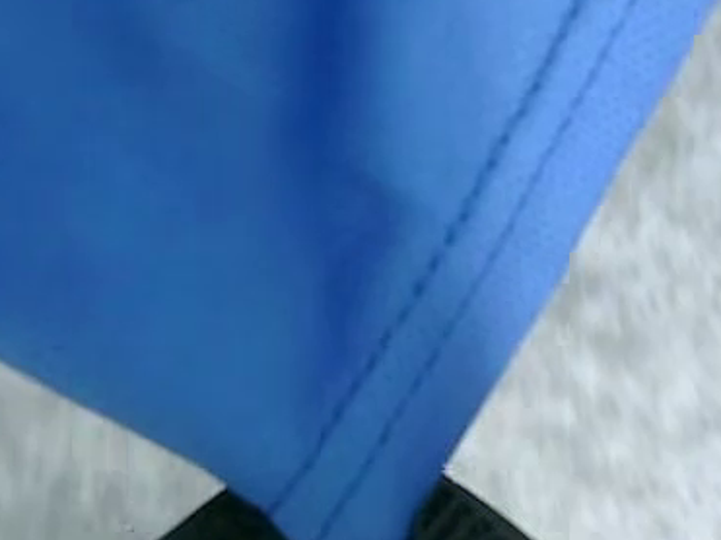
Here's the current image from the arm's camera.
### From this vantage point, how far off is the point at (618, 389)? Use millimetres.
about 143 millimeters

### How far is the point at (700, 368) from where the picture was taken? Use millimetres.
about 140 millimeters

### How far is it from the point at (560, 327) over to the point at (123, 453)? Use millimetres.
about 78 millimeters

